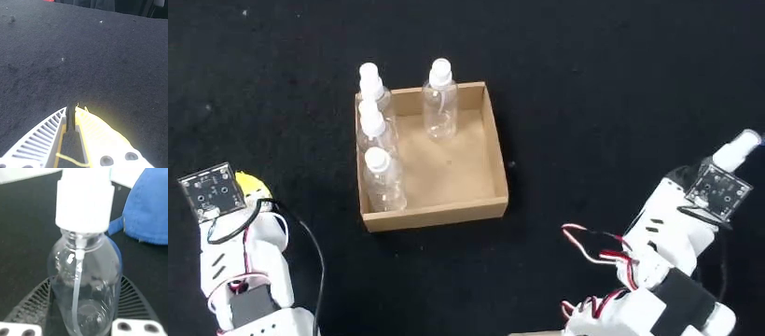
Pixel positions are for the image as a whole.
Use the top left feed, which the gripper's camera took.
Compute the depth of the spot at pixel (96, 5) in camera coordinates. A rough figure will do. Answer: About 64 centimeters
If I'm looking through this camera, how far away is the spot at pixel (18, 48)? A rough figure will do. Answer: About 34 centimeters
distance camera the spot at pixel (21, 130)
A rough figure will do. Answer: About 22 centimeters
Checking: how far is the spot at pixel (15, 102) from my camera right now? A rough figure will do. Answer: About 25 centimeters
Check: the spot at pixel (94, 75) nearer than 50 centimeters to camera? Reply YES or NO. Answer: YES
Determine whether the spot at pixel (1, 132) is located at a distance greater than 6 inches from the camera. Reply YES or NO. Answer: YES
